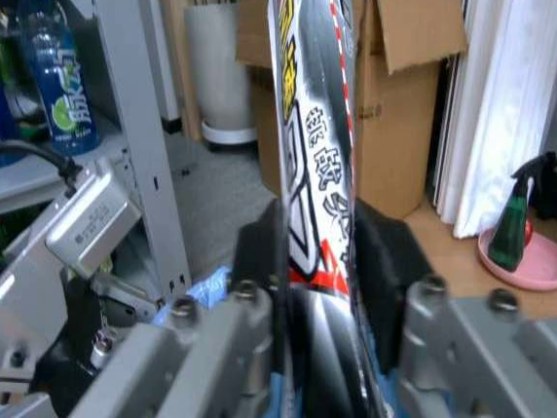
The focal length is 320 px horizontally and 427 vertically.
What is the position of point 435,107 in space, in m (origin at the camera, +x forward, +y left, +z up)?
(1.020, -0.518, 0.249)

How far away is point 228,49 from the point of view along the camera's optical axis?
137.1 centimetres

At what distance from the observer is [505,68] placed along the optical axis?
781 mm

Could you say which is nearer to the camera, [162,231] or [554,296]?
[162,231]

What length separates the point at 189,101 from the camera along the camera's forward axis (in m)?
1.648

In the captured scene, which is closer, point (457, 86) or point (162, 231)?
point (162, 231)

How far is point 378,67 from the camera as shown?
777mm

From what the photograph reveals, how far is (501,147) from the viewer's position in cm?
83.8

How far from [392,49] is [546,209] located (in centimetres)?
70.4

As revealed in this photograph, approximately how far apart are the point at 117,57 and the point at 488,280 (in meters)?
0.909

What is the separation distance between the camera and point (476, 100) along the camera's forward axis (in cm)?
83.7

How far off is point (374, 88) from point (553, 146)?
0.805 metres

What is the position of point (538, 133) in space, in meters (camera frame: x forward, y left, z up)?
(0.806, -0.684, 0.150)

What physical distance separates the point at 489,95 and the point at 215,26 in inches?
41.39

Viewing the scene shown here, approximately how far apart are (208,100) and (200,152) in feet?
0.733

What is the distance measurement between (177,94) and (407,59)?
4.364 ft

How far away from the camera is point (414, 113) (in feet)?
3.002

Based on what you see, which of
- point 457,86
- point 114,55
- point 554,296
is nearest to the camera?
point 114,55

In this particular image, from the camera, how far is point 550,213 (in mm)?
965

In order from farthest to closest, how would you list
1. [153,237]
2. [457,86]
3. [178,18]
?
[178,18], [457,86], [153,237]

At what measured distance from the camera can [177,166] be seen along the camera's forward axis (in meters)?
1.520

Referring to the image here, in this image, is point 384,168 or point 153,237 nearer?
point 153,237

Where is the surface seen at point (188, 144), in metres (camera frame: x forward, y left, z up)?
(1.720, 0.490, 0.262)
